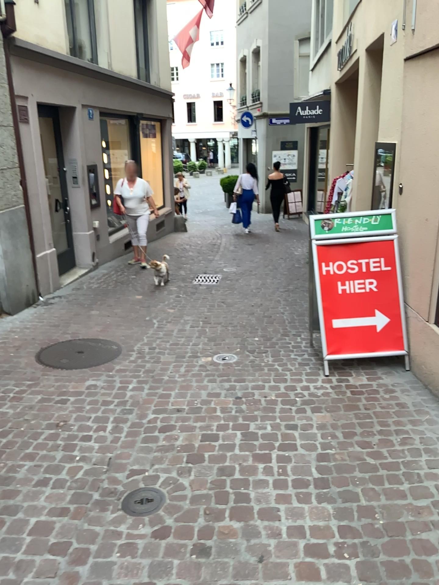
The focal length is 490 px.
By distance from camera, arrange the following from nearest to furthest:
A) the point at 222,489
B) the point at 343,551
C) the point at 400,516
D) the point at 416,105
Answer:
the point at 343,551 < the point at 400,516 < the point at 222,489 < the point at 416,105

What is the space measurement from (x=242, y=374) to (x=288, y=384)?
38 centimetres

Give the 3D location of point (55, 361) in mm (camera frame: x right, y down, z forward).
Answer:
(-1353, 620, 4043)

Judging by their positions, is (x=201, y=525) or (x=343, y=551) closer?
(x=343, y=551)

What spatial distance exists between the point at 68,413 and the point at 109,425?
1.12 ft

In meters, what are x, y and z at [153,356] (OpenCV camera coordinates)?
(-0.55, 0.60, 4.15)

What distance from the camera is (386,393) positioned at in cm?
326

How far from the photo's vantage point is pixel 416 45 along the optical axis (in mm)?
3250

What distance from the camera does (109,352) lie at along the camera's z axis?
4.25 meters

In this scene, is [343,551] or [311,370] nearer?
[343,551]

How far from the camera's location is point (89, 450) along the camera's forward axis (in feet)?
9.06

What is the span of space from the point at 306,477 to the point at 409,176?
233 centimetres

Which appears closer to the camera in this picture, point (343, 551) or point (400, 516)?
point (343, 551)

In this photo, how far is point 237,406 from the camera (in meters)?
3.20

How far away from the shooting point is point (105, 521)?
7.23ft

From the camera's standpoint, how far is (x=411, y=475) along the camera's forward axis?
7.68 ft

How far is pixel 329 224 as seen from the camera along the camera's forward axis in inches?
147

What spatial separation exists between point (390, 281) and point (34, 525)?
2.82m

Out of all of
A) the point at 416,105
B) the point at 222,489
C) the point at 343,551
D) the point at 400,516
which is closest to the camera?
the point at 343,551

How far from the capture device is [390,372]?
360 cm

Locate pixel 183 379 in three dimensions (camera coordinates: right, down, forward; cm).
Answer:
(-27, 70, 368)

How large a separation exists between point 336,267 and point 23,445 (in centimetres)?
244

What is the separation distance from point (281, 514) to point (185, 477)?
54 cm
